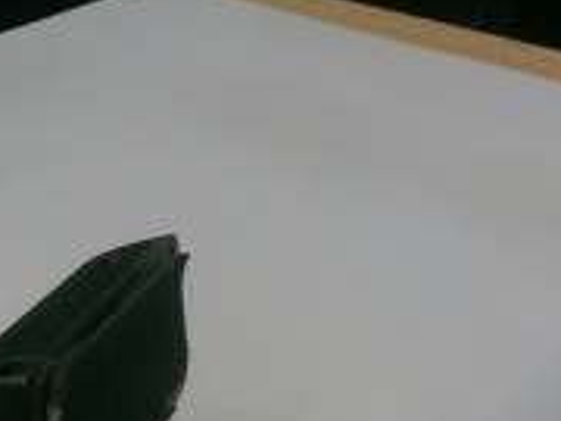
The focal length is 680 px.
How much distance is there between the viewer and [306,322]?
0.275m

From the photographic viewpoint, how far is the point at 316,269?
0.988 feet

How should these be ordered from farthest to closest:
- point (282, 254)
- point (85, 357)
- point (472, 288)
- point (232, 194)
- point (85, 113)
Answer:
point (85, 113) → point (232, 194) → point (282, 254) → point (472, 288) → point (85, 357)

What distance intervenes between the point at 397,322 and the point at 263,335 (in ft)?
0.177

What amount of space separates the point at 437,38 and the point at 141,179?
11.75 inches

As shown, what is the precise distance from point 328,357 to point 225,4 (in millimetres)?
425

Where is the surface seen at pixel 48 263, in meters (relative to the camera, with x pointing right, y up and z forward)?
(-0.104, -0.025, 0.327)

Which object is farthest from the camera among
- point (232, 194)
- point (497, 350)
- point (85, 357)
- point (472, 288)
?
point (232, 194)

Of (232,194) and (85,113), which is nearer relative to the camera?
(232,194)

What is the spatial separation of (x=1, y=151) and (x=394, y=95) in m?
0.237

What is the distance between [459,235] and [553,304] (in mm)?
59

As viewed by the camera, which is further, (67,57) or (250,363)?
(67,57)

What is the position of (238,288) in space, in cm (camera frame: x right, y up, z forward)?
(-1.7, -3.4, 29.7)

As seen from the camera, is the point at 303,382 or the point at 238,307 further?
the point at 238,307

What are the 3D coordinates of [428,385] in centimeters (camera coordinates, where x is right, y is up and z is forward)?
(5.4, -6.4, 24.0)

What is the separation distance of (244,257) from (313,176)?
73 mm

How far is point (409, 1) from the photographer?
1.640m

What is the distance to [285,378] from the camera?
0.252 meters

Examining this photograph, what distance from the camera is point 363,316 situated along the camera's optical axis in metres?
0.273

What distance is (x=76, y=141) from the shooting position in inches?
16.58

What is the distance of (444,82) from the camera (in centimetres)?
44.7

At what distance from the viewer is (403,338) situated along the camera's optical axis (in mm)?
261

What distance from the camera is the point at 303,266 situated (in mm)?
304
